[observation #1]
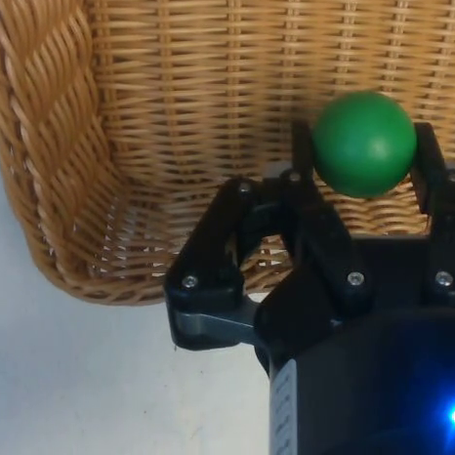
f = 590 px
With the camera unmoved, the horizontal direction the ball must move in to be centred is left.
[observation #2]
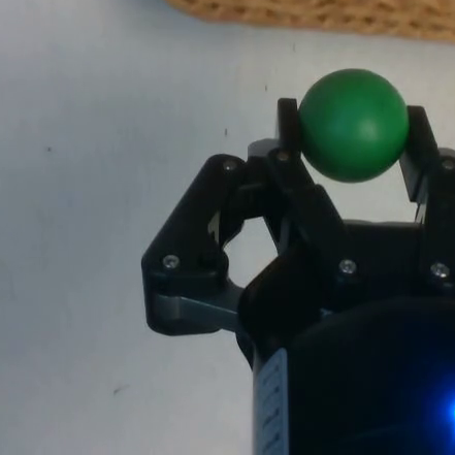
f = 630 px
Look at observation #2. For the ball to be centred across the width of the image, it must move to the left.
